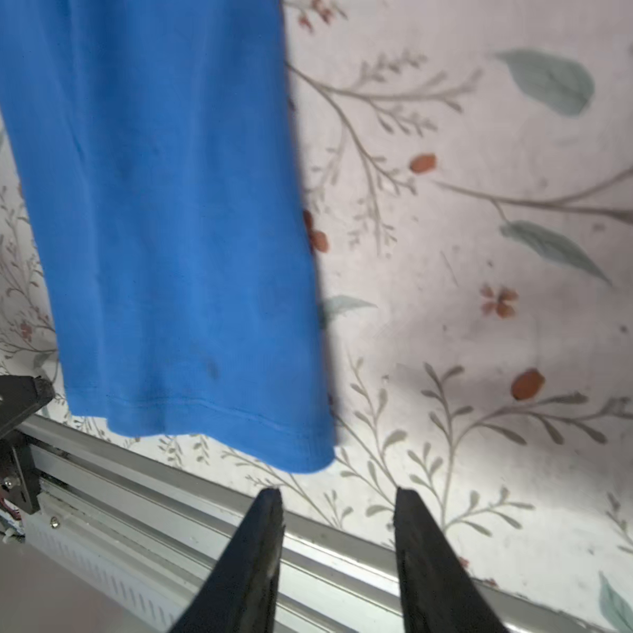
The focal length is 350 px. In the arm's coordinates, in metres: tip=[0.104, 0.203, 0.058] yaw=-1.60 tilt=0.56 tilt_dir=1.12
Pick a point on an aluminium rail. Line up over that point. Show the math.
Aluminium rail: at (142, 494)
Where the gripper would land: (395, 425)
Error right in the picture ≈ -0.168 m
Error up in the picture ≈ -0.094 m
Picture right, in the arm's axes = (cos(yaw), sin(yaw)) = (cos(-1.60), sin(-1.60)) = (-0.029, -1.000)
Picture up, in the arm's axes = (-sin(yaw), cos(yaw)) = (1.000, -0.029)
Move = error right × picture right + error up × picture up = -0.168 × (-0.029, -1.000) + (-0.094) × (1.000, -0.029) = (-0.089, 0.171) m
Target = tip + move = (0.104, 0.203) + (-0.089, 0.171) = (0.015, 0.374) m
Length of the move = √((-0.089)² + 0.171²) = 0.193 m
Lined up before moving (within 0.02 m)? 0.193 ≥ 0.02, so no
